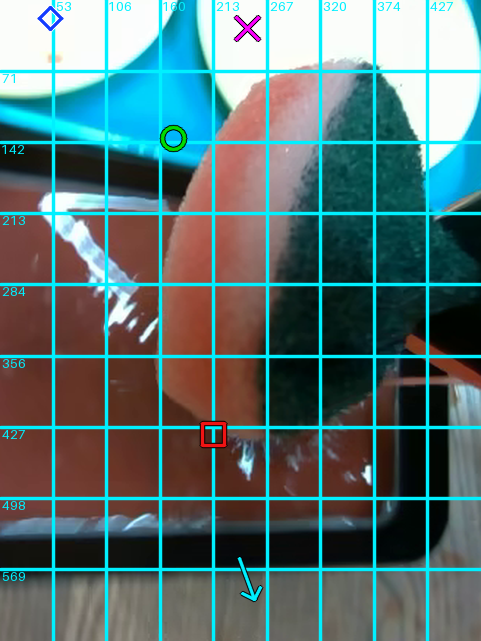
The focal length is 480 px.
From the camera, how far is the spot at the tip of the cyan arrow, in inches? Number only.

10.4

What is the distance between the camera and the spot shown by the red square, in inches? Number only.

10.2

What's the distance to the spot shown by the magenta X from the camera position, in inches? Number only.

10.8

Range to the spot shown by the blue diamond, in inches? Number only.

9.7

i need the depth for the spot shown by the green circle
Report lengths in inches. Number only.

10.4

